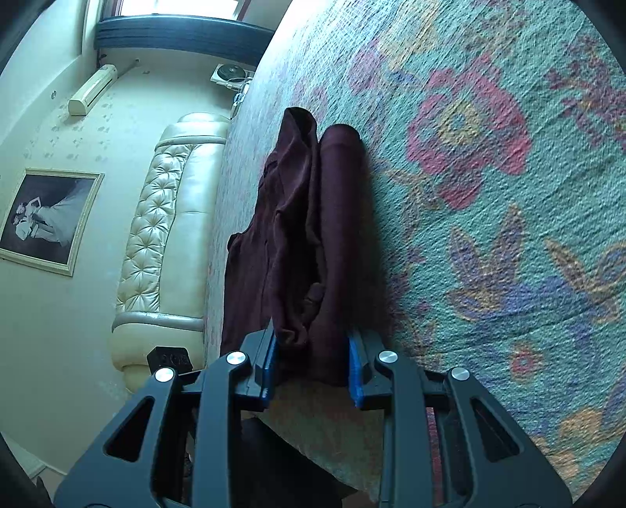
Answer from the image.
Query: How far off is the spot at pixel 125,273 from whoever took this picture?
Result: Around 1097 millimetres
Query: What depth does the camera see the spot at pixel 126,249 at?
Result: Around 1155 millimetres
Query: Between the spot at pixel 480,81 and the spot at pixel 436,119, which is further from where the shot was taken?
Result: The spot at pixel 436,119
Query: Calculate the distance from the spot at pixel 206,165 to the spot at pixel 125,273.
Result: Around 859 millimetres
Query: Quick sanity check: the spot at pixel 206,165 more than 3000 millimetres out from the camera? (yes/no)
Result: No
Query: Estimate the distance that separates the spot at pixel 474,185 and the spot at pixel 126,249.
Result: Around 1608 millimetres
Query: Seen from the camera, which is farther off, the spot at pixel 212,324 or the spot at pixel 474,185?
Result: The spot at pixel 212,324
Query: In the actual world, the spot at pixel 436,119 is how far from the spot at pixel 480,81?
Result: Around 38 millimetres
